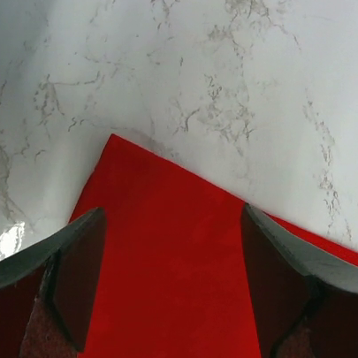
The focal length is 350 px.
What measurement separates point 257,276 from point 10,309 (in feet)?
0.273

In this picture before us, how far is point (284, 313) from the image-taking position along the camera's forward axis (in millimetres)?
93

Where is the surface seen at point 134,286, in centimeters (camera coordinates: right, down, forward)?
(-2.4, 5.7, 18.6)

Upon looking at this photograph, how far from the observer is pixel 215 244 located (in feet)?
0.643

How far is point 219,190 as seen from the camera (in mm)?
195

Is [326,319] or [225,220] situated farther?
[225,220]

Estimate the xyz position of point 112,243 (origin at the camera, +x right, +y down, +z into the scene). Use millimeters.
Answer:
(-35, 34, 182)

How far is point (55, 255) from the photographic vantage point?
0.300ft

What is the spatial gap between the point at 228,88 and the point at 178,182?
5.9cm

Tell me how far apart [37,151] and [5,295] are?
11.9 centimetres

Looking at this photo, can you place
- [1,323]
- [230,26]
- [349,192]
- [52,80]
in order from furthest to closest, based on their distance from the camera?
[349,192] → [230,26] → [52,80] → [1,323]

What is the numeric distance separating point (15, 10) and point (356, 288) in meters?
0.179

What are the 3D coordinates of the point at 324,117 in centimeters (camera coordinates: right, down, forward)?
(8.8, -3.7, 20.8)

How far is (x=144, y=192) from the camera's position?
184 millimetres

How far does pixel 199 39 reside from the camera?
0.609 feet

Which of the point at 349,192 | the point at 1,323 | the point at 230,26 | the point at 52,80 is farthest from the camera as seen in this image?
the point at 349,192

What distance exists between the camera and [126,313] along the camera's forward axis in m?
0.184

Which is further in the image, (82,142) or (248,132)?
(248,132)

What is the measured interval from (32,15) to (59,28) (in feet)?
0.044

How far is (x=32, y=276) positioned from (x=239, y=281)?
0.478ft

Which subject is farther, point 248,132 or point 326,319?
point 248,132

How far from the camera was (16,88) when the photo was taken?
165 millimetres

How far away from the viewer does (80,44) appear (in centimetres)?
17.1
